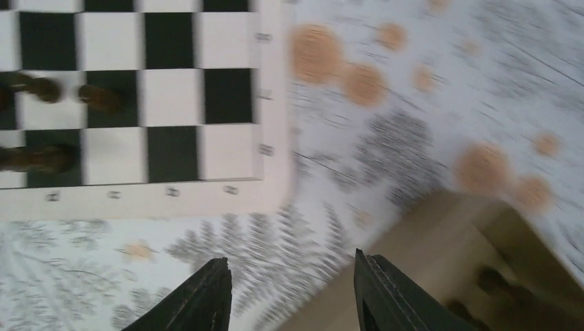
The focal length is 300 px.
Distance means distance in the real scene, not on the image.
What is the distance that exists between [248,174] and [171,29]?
0.348 feet

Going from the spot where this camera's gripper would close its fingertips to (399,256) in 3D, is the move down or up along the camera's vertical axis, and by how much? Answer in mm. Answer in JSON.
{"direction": "down", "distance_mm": 21}

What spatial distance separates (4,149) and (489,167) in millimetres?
291

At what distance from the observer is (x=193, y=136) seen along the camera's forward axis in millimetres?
193

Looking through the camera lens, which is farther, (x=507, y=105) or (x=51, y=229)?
(x=507, y=105)

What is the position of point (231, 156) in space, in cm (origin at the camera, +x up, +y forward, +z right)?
(0.7, 19.5, -4.1)

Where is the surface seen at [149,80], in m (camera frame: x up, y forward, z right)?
(0.057, 0.190, -0.093)

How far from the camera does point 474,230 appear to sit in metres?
0.21

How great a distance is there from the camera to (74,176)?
0.19 meters

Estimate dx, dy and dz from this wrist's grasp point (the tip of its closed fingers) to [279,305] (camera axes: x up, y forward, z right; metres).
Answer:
(-0.059, 0.105, -0.011)

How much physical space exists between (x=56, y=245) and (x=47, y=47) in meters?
0.13

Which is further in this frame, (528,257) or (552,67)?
(552,67)

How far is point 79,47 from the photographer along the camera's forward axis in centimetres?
18.7

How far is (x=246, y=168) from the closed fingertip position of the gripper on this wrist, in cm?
11.1

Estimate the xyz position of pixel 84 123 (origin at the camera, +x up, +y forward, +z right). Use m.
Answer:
(0.028, 0.188, -0.134)

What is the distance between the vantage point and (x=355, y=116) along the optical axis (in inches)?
7.97

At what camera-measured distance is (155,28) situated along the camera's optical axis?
19.0 centimetres

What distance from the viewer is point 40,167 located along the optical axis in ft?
0.55

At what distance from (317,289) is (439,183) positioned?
0.371 feet

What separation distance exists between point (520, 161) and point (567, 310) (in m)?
0.10

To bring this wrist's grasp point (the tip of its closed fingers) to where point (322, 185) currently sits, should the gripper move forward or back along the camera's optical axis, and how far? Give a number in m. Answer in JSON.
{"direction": "forward", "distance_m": 0.106}

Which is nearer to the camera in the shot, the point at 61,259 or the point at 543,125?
the point at 61,259

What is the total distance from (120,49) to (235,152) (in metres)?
0.10

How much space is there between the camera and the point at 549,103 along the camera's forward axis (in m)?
0.21

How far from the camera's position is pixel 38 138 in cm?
18.6
